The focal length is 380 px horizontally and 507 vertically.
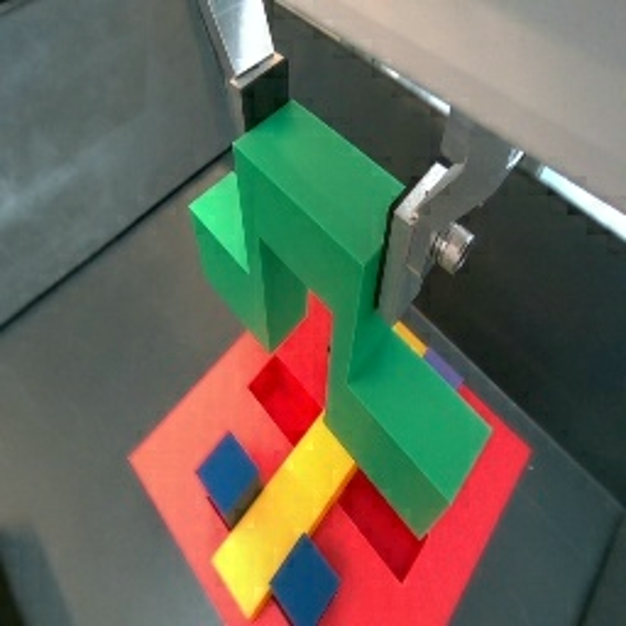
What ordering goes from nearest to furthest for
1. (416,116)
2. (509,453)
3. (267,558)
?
1. (267,558)
2. (509,453)
3. (416,116)

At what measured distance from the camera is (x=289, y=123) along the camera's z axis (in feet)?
0.487

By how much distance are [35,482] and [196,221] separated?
278 millimetres

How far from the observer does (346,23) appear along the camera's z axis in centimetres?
7.7

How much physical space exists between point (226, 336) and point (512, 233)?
0.284 meters

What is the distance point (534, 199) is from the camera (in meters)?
0.297

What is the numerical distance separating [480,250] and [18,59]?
50.5 cm

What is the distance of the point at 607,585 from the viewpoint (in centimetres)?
30.5

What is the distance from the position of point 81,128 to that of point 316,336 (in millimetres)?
337

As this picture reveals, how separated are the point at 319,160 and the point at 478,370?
322 mm

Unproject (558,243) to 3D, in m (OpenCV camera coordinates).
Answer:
(0.197, -0.041, 0.295)

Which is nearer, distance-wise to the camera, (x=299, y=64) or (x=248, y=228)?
(x=248, y=228)

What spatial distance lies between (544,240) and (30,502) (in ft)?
1.546

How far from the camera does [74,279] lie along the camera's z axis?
44.1 centimetres

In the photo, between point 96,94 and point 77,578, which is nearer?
point 77,578

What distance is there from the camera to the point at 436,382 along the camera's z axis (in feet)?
0.537

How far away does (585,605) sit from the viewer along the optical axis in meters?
0.308

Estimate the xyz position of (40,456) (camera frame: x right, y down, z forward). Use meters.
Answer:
(-0.251, 0.102, 0.357)

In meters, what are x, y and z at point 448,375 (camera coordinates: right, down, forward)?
(0.102, 0.034, 0.274)

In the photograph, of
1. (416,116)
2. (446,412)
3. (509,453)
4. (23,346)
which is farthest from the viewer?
(23,346)

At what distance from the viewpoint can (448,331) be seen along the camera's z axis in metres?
0.407

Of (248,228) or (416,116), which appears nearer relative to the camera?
(248,228)

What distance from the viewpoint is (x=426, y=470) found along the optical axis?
145mm
